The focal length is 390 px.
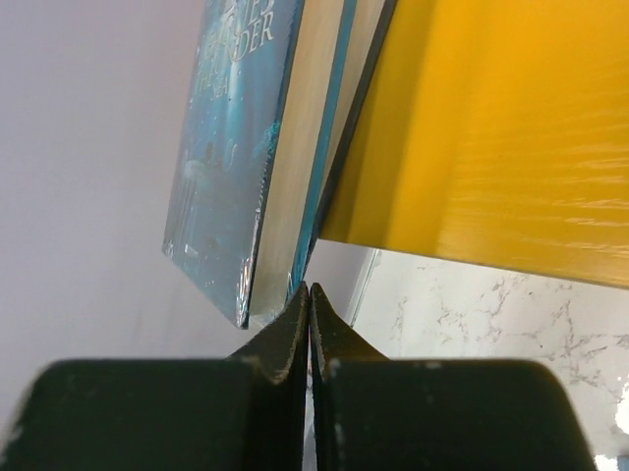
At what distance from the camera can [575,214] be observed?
3.72 inches

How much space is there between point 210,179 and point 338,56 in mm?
86

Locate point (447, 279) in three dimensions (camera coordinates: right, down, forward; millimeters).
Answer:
(189, 60, 535)

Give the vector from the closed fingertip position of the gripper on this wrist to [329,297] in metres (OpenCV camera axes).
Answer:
(0.034, 0.093, 0.565)

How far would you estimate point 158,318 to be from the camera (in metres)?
0.584

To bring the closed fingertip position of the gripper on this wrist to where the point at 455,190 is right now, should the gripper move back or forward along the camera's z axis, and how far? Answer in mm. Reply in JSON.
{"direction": "back", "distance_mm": 23}

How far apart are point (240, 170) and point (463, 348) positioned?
1.455ft

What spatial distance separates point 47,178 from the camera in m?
0.459

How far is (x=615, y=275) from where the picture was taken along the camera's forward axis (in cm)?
8.6

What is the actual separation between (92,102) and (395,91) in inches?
17.09

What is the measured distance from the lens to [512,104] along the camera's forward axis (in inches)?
4.40

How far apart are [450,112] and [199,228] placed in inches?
5.21

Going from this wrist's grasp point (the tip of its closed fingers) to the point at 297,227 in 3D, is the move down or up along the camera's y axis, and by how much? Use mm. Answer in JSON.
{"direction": "up", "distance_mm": 24}

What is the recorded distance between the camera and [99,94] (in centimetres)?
45.6

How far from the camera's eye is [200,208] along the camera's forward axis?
0.202 m

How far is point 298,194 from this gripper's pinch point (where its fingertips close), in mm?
37

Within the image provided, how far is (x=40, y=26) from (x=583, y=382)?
0.679m

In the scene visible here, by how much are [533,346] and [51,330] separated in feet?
1.996

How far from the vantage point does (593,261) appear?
0.090m

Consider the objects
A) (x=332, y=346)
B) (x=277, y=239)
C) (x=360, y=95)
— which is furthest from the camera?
(x=360, y=95)

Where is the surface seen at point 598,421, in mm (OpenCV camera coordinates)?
(276, 179, 368)

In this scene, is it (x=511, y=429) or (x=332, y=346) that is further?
(x=332, y=346)

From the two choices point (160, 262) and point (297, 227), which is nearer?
point (297, 227)

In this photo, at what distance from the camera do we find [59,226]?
0.480 metres

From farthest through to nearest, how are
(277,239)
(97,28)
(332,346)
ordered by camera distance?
(97,28) > (277,239) > (332,346)

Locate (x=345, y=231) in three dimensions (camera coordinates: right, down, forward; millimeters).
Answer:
(15, -2, 174)

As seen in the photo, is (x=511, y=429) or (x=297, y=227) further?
(x=297, y=227)
